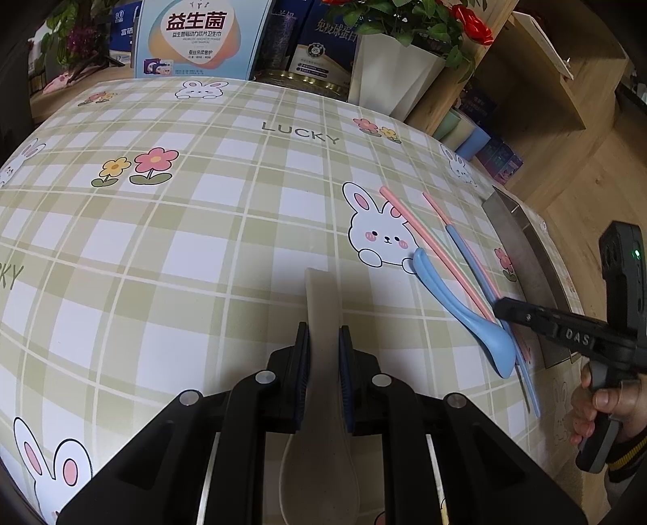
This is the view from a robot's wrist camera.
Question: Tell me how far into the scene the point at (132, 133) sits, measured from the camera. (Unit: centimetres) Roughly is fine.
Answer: 17 cm.

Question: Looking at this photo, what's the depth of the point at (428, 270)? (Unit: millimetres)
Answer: 178 mm.

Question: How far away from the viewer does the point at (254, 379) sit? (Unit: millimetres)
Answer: 78 mm.

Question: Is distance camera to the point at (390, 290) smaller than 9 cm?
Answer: No.

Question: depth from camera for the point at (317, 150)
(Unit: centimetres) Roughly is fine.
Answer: 24 cm.

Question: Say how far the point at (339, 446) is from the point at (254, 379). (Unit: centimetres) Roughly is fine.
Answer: 5 cm.

